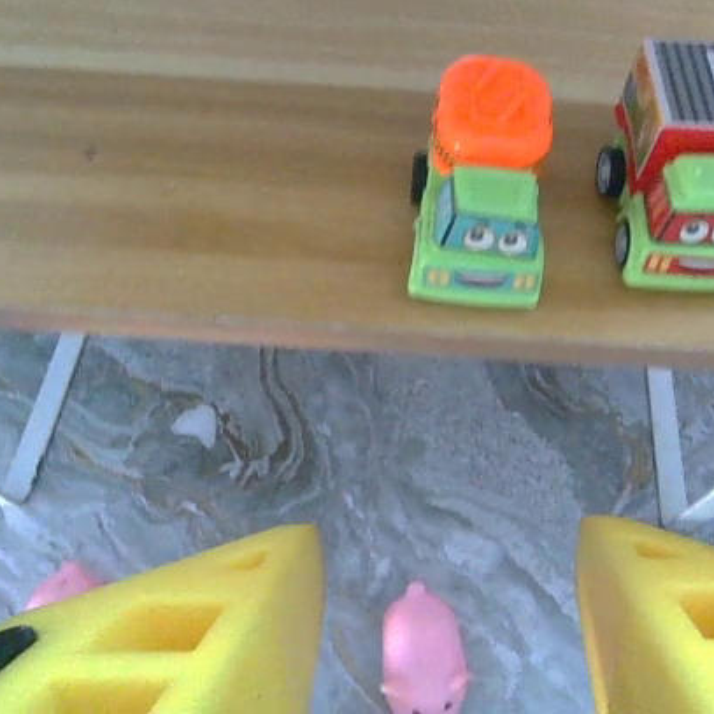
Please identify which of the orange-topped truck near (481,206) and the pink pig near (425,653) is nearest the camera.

The orange-topped truck

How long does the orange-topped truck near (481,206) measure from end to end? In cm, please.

5.5cm

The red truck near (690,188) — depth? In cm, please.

14.4cm

